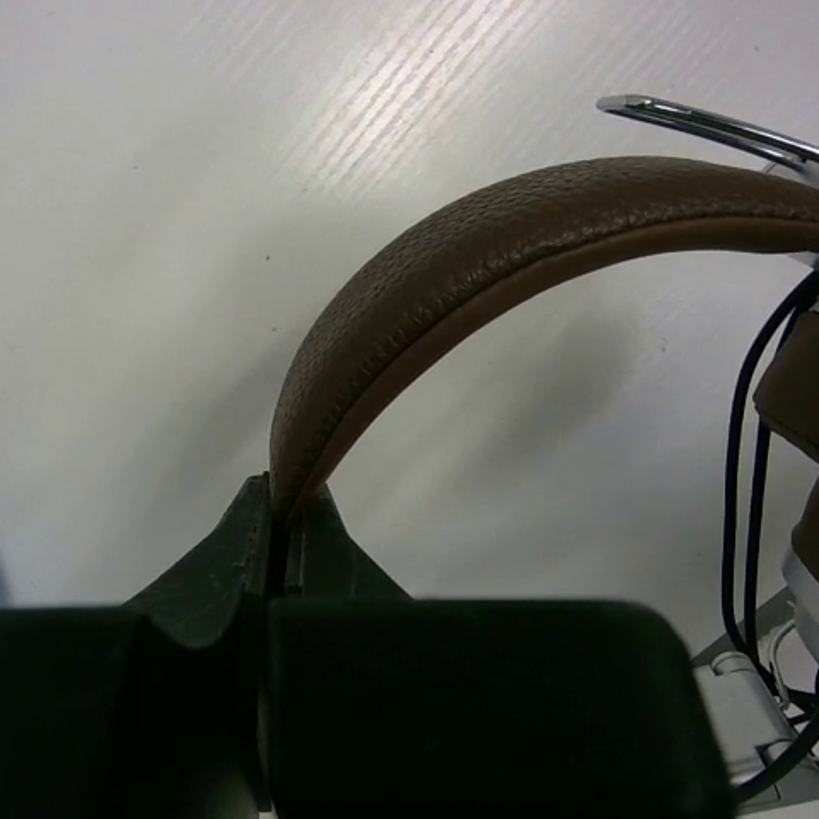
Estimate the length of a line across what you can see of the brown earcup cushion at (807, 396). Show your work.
Physical size ≈ 2.7 cm
Endpoints: (807, 313), (807, 454)
Size in pixels = 454 - 313 = 141 px
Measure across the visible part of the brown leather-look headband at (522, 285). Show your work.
Physical size ≈ 8.6 cm
Endpoints: (277, 408), (754, 171)
Size in pixels = √((754 - 277)² + (408 - 171)²) = 533 px
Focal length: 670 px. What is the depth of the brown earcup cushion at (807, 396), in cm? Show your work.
Distance from the camera = focal length · physical size / size in pixels = 670 · 2.7 / 141 = 12.8 cm
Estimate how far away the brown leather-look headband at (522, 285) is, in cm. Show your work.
Distance from the camera = focal length · physical size / size in pixels = 670 · 8.6 / 533 = 10.8 cm
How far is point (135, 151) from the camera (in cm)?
24.9
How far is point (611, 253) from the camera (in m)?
0.098
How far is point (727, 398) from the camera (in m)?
0.273
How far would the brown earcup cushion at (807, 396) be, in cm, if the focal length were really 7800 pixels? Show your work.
Distance from the camera = focal length · physical size / size in pixels = 7800 · 2.7 / 141 = 149.4 cm
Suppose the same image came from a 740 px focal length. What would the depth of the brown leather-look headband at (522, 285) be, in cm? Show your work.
Distance from the camera = focal length · physical size / size in pixels = 740 · 8.6 / 533 = 11.9 cm
